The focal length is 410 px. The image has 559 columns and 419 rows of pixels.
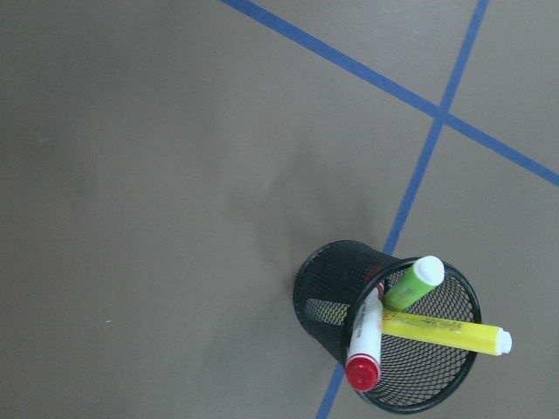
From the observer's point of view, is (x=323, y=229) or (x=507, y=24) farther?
(x=507, y=24)

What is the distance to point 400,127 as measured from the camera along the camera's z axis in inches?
12.79

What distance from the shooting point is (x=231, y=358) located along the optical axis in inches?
11.84

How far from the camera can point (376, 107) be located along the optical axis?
318 mm

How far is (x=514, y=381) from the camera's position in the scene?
1.248 feet

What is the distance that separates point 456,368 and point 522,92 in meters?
0.25

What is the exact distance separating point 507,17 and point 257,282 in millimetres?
308

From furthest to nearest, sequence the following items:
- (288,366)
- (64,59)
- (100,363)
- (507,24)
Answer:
(507,24) > (288,366) > (100,363) > (64,59)

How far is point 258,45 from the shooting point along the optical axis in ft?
0.94

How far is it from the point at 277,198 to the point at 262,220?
20 millimetres

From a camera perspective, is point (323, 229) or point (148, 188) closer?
point (148, 188)

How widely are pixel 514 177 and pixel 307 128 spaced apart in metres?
0.20

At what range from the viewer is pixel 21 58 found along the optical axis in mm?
247

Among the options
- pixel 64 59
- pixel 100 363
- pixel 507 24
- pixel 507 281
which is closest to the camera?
pixel 64 59

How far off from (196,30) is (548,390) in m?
0.45

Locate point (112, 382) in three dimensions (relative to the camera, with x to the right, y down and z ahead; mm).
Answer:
(-115, 118, 278)

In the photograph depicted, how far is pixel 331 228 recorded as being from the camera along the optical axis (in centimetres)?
31.5

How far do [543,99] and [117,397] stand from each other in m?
0.43

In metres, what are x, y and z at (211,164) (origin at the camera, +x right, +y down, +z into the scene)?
(-0.048, -0.033, 0.285)

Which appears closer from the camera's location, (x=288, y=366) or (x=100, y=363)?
(x=100, y=363)

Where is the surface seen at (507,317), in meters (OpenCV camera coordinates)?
(0.210, 0.098, 0.372)

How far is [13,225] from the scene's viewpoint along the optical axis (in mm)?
253

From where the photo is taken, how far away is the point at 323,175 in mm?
310
